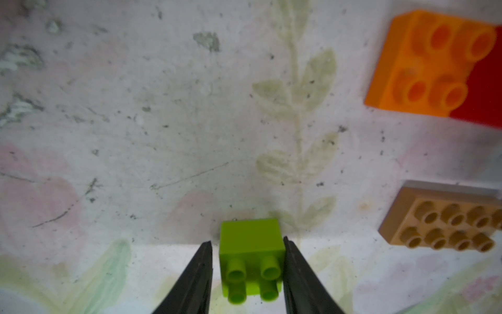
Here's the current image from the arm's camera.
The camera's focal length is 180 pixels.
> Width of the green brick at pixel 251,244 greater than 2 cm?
Yes
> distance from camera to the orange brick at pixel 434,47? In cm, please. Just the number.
6.1
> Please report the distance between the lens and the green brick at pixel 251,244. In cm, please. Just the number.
8.4
